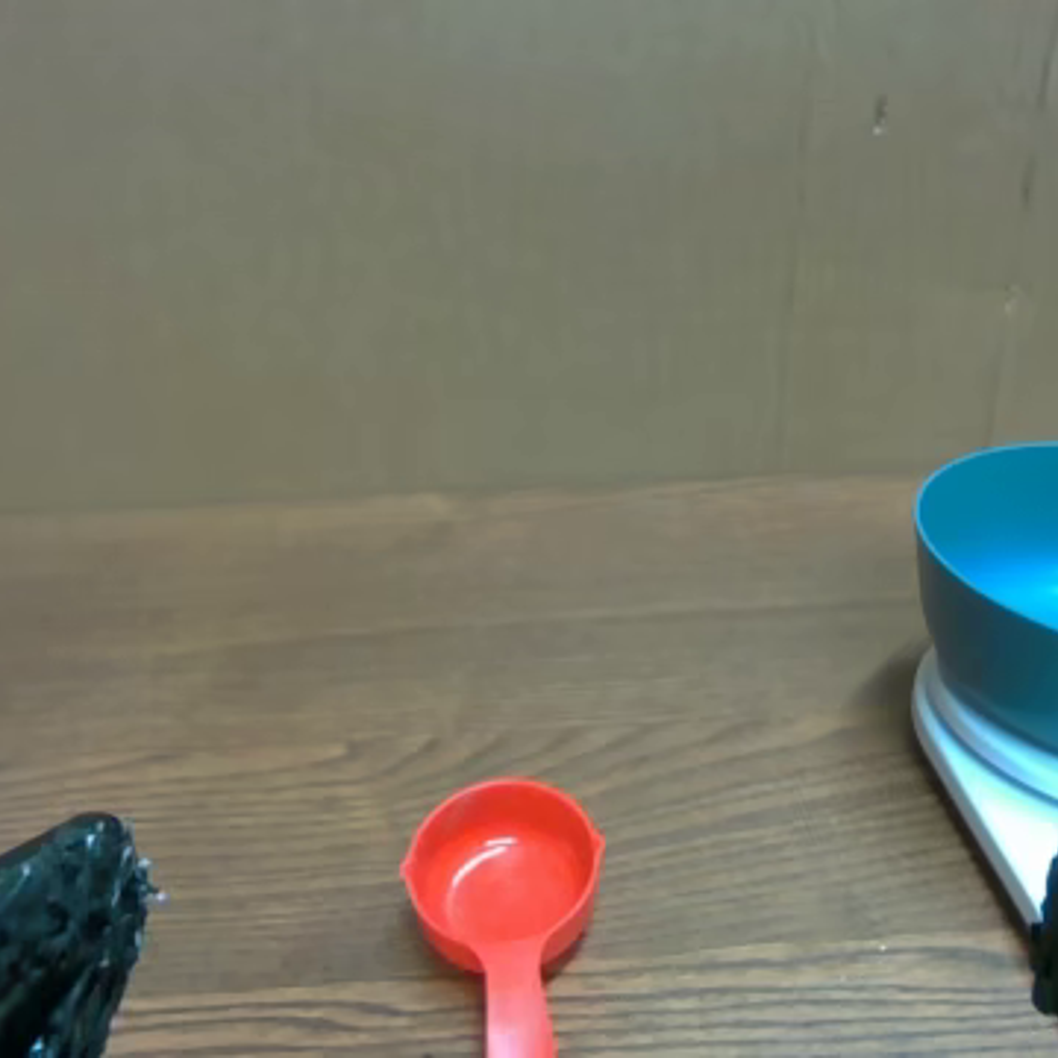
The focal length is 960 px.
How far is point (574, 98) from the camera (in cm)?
53.6
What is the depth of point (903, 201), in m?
0.57
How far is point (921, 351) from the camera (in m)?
0.62
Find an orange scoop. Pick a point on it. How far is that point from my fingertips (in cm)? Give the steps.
Where the fingertips would meet: pixel (600, 869), depth ≈ 9.5 cm
Orange scoop: pixel (504, 850), depth ≈ 34.0 cm
Ahead = object depth - fingertip depth = 34.0 - 9.5 = 24.5 cm
Right of the fingertips ≈ -3.7 cm
Down from the fingertips ≈ 8.0 cm
Total distance = √(ahead² + right² + down²) = √(24.5² + (-3.7)² + 8.0²) = 26.0 cm
